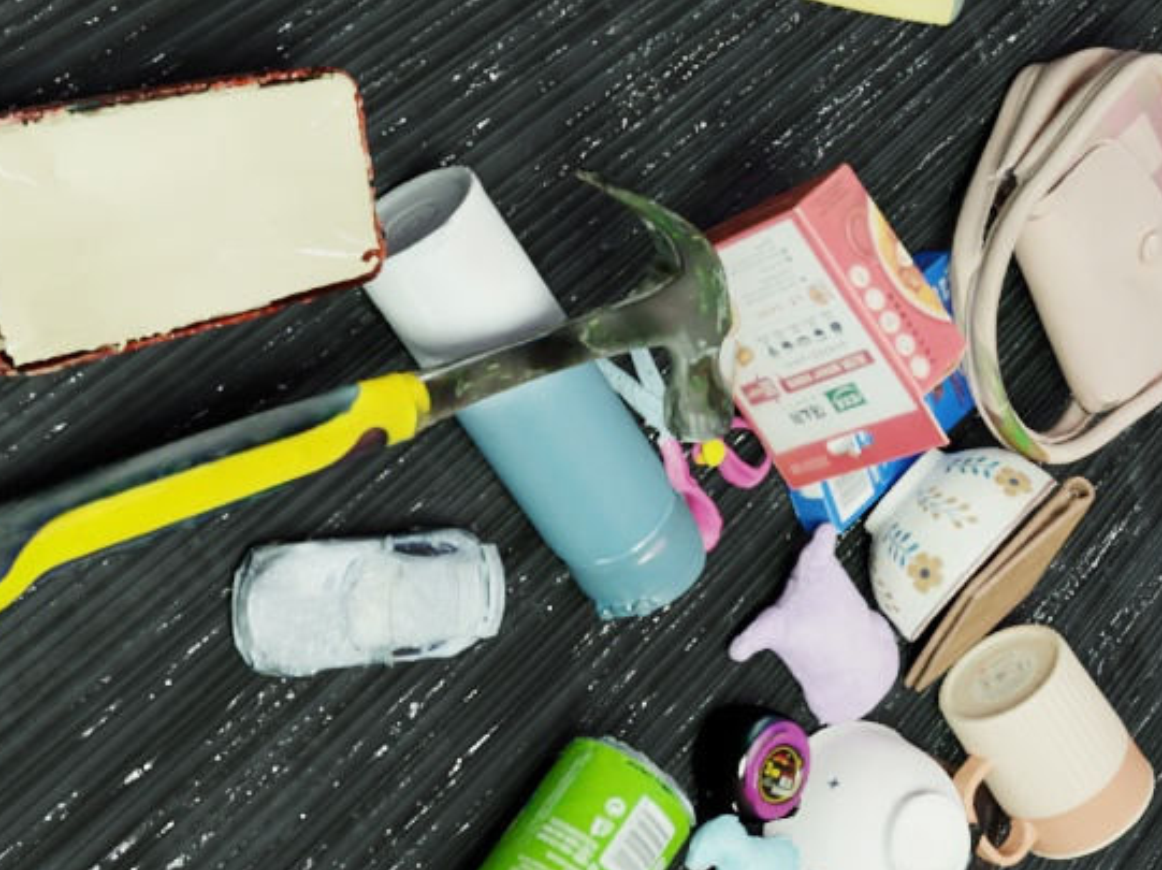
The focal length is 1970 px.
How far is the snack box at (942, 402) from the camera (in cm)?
103.4
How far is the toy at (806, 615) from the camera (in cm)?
100.6
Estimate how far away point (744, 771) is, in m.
0.948
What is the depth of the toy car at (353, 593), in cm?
80.2
